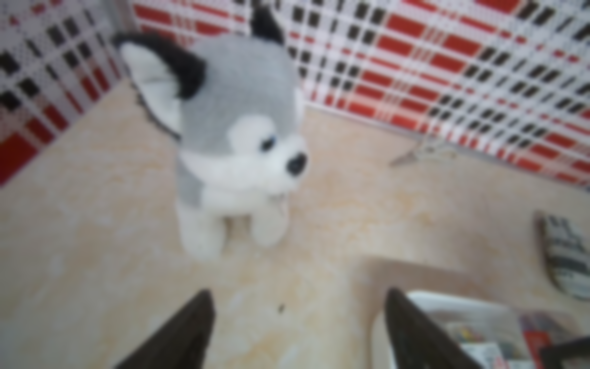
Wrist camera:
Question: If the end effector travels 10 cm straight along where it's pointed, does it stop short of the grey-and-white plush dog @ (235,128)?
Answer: no

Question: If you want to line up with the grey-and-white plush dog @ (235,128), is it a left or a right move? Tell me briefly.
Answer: Hmm, left.

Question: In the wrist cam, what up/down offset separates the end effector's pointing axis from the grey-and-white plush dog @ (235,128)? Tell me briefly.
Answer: The grey-and-white plush dog @ (235,128) is 5.8 cm up.

